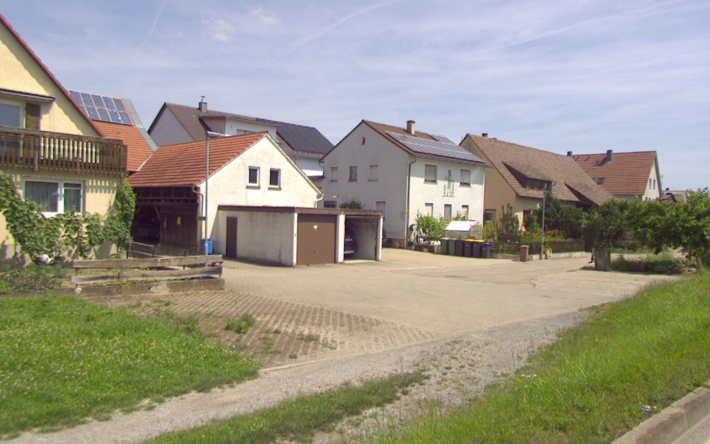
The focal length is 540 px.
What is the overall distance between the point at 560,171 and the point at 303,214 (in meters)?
47.1

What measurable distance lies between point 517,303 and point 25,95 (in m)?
17.9

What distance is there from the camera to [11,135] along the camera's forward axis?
16531 mm

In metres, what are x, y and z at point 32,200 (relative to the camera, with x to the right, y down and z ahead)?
(-10.45, -0.67, 16.56)

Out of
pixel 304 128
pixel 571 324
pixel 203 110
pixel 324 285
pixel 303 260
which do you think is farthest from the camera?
pixel 304 128

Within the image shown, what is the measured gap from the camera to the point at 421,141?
42.7 m

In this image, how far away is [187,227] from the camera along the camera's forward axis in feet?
88.9

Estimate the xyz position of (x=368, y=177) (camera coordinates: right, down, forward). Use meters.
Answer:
(0.98, -3.29, 41.16)

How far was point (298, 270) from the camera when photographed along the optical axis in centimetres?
2169

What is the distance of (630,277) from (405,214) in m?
18.1

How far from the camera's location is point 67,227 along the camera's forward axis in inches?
687

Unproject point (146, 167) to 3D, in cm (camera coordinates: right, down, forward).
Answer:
(-1332, -332, 3331)

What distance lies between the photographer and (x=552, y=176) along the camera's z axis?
184 ft

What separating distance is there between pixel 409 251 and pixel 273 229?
46.0ft

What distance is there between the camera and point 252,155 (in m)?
28.6

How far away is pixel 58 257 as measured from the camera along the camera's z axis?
1810 centimetres

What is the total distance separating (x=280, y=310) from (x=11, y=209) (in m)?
10.5

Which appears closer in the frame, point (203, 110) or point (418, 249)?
point (418, 249)

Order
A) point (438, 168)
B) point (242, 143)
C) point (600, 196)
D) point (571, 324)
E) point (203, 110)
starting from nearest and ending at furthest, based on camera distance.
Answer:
point (571, 324), point (242, 143), point (438, 168), point (203, 110), point (600, 196)

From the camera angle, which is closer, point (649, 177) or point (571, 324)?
point (571, 324)

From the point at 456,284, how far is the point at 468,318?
22.8ft

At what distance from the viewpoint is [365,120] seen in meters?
41.2
